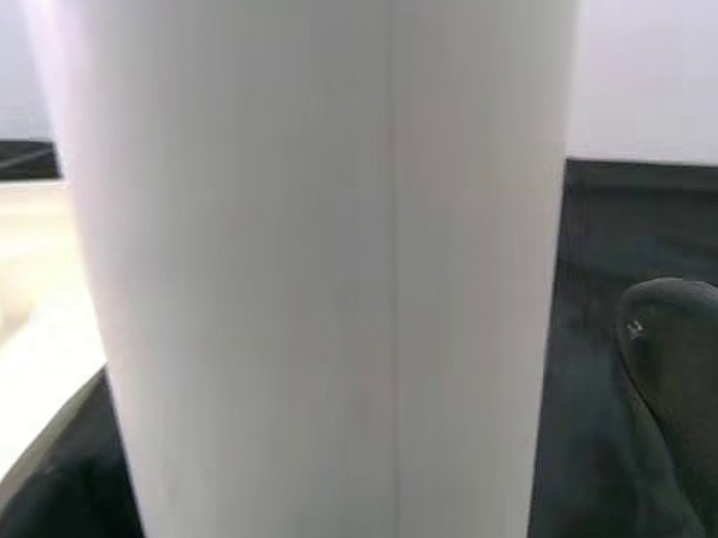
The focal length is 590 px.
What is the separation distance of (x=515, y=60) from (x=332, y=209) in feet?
0.074

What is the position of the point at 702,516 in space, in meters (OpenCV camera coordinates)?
(0.045, 0.032, 0.074)

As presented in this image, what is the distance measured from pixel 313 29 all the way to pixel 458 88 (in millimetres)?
14

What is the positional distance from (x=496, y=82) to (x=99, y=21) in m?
0.035

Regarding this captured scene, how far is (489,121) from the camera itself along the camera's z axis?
5.4 centimetres

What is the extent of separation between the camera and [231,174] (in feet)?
0.171

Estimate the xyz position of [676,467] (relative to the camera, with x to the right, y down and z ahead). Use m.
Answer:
(0.046, 0.029, 0.082)

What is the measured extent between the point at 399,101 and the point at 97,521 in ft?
0.169

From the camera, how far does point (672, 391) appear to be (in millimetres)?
81

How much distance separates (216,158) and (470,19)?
1.00 inches

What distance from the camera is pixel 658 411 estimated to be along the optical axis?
85 mm

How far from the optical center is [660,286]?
0.088 meters

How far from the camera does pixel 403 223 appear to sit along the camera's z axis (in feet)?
0.177

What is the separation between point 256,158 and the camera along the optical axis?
0.051 m

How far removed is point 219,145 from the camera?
52 mm

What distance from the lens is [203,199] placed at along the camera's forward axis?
5.3 cm

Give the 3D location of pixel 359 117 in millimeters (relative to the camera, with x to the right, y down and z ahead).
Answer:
(0, -13, 50)

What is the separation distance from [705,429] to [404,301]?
1.87 inches
